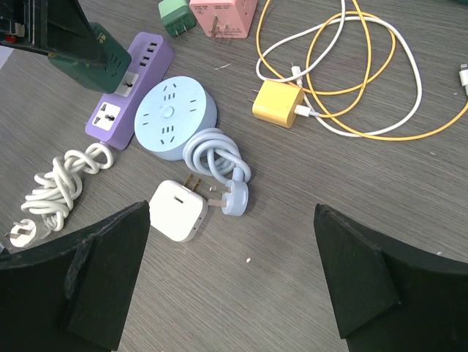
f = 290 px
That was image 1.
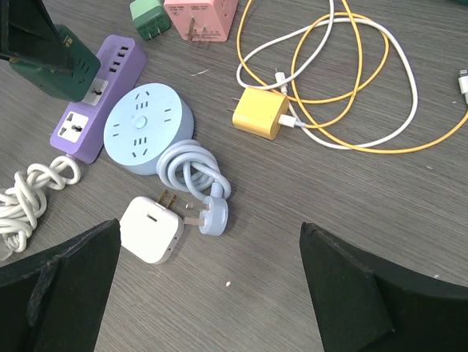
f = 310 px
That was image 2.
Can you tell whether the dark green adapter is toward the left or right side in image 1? Left
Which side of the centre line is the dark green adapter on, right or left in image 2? Left
